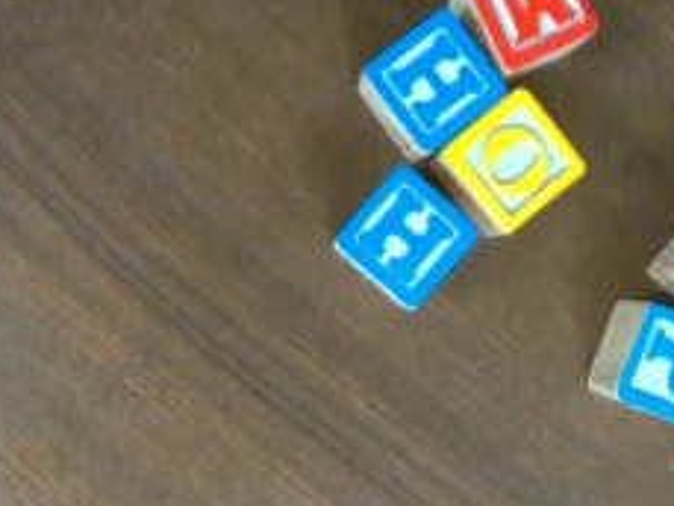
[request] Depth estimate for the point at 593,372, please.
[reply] I'd say 30.0 centimeters.
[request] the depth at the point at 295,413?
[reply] It's about 30.1 centimeters away.
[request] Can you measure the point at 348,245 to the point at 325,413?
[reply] roughly 6.0 centimeters
